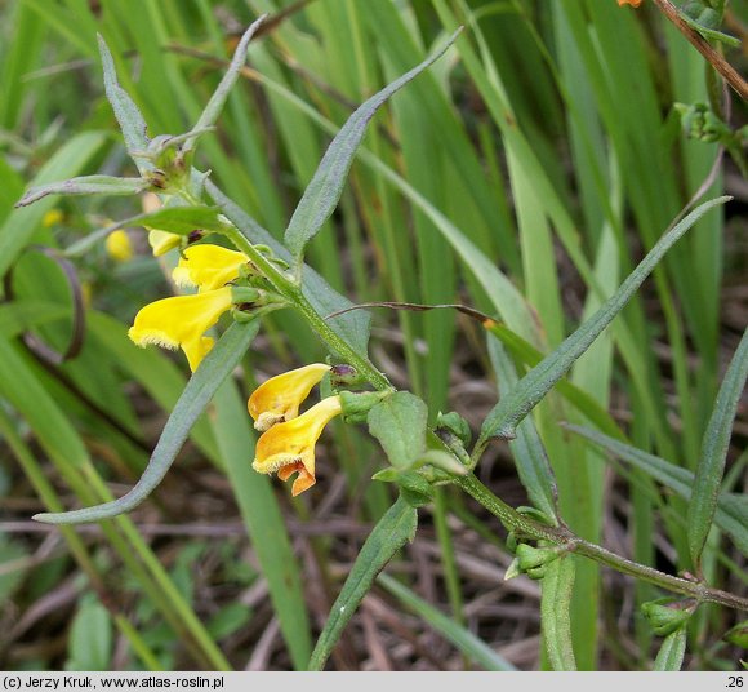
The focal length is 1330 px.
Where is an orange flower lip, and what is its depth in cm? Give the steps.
Position in the image: (295, 444)
Edge pixels: (272, 473), (334, 396)
Span in pixels = √((334 - 272)² + (473 - 396)²) = 99 px
Actual span ≈ 1.3 cm
Distance = focal length · actual span / span in pixels = 1330 · 1.3 / 99 = 17.5 cm
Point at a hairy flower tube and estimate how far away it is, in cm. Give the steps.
Position in the image: (182, 323)
Edge pixels: (130, 337), (230, 306)
Span in pixels = √((230 - 130)² + (337 - 306)²) = 105 px
Actual span ≈ 1.4 cm
Distance = focal length · actual span / span in pixels = 1330 · 1.4 / 105 = 17.7 cm
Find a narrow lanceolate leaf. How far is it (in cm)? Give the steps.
Position in the image: (578, 338)
Edge pixels: (477, 447), (725, 196)
Span in pixels = √((725 - 477)² + (447 - 196)²) = 353 px
Actual span ≈ 5.0 cm
Distance = focal length · actual span / span in pixels = 1330 · 5.0 / 353 = 18.8 cm
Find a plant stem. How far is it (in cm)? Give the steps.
Position in the image: (308, 310)
Edge pixels: (227, 226), (384, 390)
Span in pixels = √((384 - 227)² + (390 - 226)²) = 227 px
Actual span ≈ 3.1 cm
Distance = focal length · actual span / span in pixels = 1330 · 3.1 / 227 = 18.2 cm
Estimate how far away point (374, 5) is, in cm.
27.0
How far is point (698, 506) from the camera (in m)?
0.204
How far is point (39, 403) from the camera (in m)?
0.278
